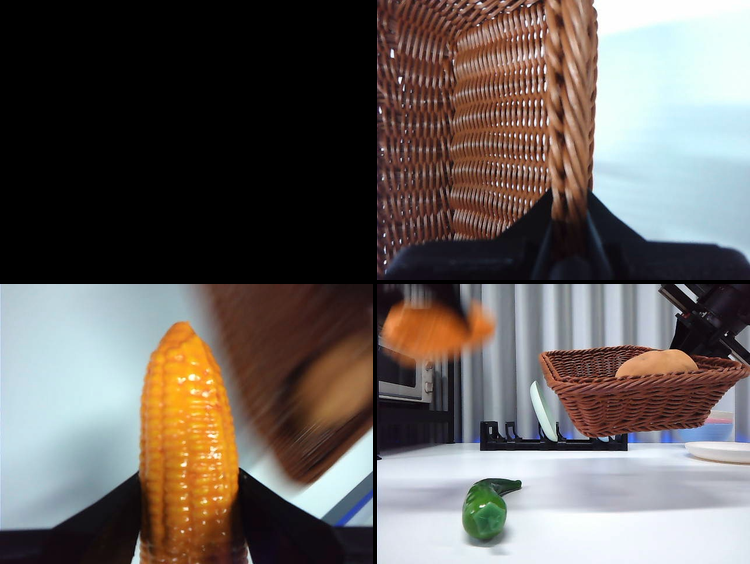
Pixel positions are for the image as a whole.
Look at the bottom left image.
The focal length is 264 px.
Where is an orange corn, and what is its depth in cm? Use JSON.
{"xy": [187, 447], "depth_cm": 10.2}
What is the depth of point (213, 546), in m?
0.098
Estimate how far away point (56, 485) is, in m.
0.286
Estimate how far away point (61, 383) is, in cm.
32.3
